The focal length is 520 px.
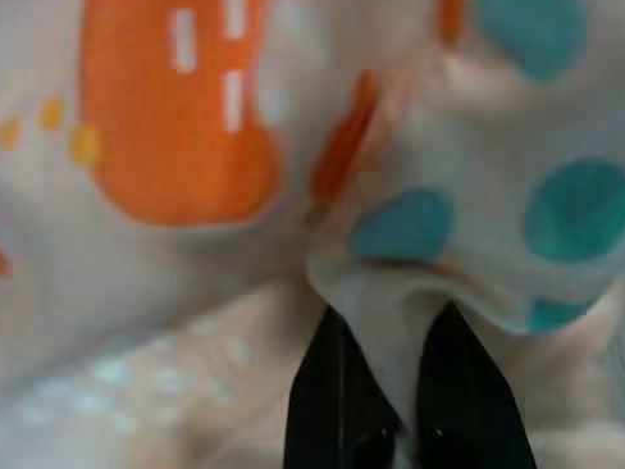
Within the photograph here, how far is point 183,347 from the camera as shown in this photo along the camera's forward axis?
11.5 cm

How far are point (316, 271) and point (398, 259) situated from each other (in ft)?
0.035

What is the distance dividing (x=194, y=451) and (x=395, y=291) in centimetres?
7.9

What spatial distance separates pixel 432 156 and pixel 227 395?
0.077 metres

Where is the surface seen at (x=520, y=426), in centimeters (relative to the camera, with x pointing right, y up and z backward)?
(2.7, -2.5, -6.8)

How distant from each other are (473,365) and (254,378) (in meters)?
0.058

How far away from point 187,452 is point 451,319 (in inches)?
3.22

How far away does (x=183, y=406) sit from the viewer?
121 mm

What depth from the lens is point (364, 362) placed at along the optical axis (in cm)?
6.9

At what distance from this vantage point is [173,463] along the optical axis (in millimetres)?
123

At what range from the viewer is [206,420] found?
12.0cm

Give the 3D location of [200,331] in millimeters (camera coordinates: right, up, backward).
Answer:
(-23, -20, -111)

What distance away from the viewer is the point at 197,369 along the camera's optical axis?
117mm

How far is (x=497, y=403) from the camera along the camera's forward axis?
0.067 metres

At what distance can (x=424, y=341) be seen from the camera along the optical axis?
0.068 metres

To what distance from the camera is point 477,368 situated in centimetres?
6.7

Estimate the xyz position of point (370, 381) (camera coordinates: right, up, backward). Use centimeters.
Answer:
(0.8, -1.9, -6.9)

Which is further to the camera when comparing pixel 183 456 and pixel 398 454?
pixel 183 456
